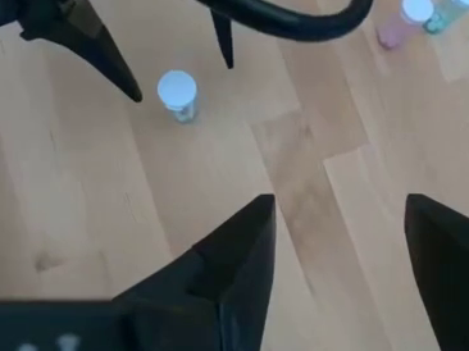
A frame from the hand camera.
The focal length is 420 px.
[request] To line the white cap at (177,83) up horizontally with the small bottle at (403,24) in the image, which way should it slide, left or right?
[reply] right
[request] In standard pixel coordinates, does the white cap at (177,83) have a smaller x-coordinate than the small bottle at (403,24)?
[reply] yes
